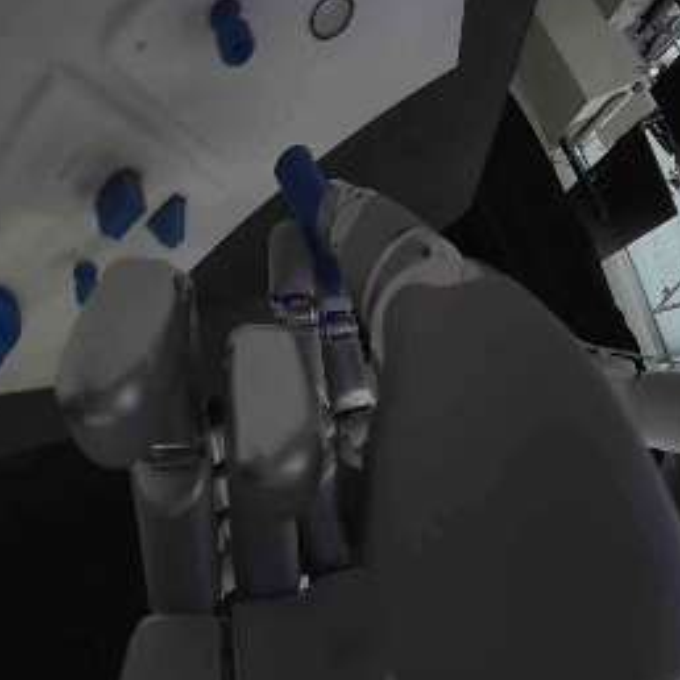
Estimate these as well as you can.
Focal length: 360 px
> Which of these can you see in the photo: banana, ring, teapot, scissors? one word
ring
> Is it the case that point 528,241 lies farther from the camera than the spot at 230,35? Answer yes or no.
Yes
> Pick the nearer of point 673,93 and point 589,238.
Point 673,93
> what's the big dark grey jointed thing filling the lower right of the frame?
a robot hand
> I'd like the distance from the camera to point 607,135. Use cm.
174.7 cm
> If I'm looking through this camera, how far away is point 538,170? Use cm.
124.1 cm
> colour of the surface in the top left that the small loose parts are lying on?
white or light grey
